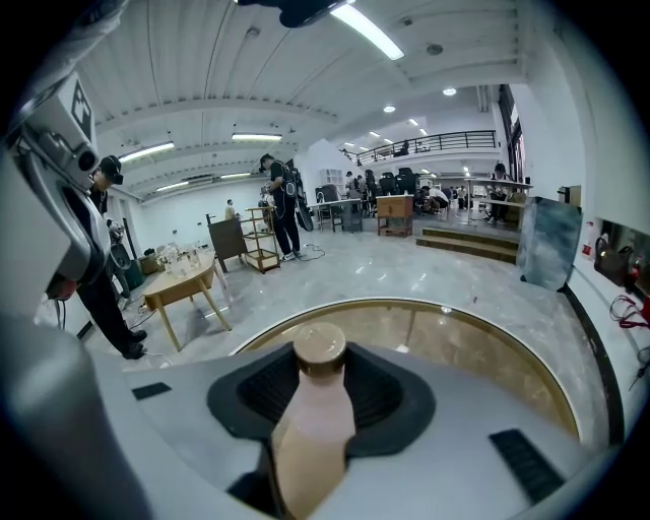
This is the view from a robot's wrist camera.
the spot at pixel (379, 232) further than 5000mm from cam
No.
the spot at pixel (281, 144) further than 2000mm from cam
Yes.
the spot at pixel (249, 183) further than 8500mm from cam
No.
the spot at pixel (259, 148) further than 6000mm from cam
No.
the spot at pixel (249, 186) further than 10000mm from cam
No.
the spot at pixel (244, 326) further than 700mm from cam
Yes.
